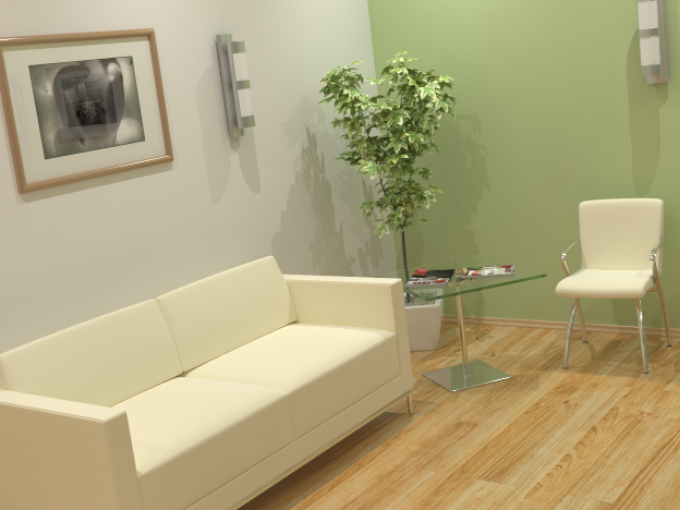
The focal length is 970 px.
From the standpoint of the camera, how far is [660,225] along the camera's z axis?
18.6ft

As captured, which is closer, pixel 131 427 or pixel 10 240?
pixel 131 427

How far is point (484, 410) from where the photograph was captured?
513cm

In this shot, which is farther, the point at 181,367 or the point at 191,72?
the point at 191,72

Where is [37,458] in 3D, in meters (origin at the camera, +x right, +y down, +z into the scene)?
(-1.17, 0.79, 3.71)

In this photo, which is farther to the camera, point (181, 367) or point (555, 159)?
point (555, 159)

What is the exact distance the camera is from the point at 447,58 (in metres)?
6.41

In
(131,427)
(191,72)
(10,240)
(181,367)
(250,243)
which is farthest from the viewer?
(250,243)

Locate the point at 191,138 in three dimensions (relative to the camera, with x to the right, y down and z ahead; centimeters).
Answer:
(-81, -64, 526)

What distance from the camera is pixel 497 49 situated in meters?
6.20

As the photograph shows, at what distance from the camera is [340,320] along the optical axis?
5.23 metres

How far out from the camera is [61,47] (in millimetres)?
4530

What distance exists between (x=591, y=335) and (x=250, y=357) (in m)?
2.50

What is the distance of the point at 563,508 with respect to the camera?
3.98 meters

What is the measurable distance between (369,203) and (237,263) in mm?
1114

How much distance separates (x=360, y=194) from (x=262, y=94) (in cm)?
119

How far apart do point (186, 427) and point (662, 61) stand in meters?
3.45

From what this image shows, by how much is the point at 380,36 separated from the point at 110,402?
3477 mm

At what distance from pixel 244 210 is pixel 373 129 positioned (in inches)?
58.8

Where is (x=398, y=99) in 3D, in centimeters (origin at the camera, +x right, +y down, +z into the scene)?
(40, -107, 669)

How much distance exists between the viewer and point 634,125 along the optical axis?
5.82m

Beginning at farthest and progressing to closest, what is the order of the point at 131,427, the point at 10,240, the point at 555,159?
the point at 555,159, the point at 10,240, the point at 131,427

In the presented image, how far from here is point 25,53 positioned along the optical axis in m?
4.37
